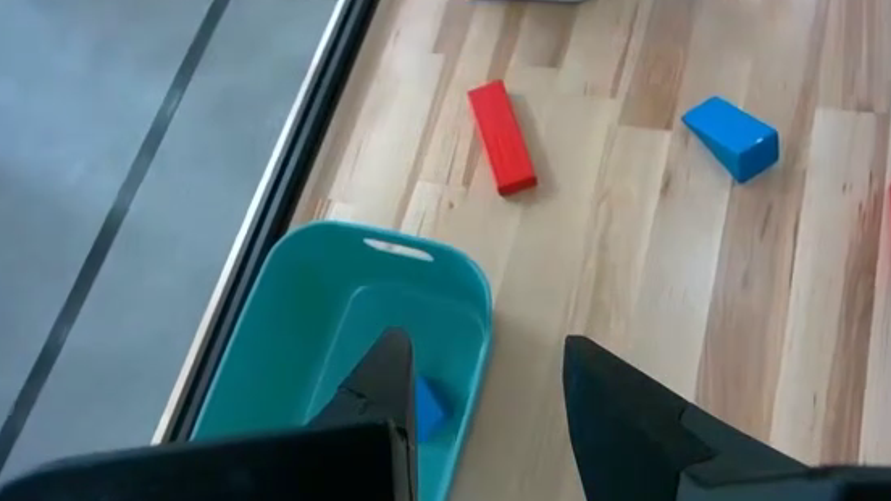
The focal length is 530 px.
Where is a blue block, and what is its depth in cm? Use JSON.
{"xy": [740, 138], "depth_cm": 33.6}
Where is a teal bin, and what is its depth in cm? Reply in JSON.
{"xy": [355, 280], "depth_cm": 37.5}
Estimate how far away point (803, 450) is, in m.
0.29
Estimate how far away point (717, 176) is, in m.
0.35
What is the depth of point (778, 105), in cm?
35.8
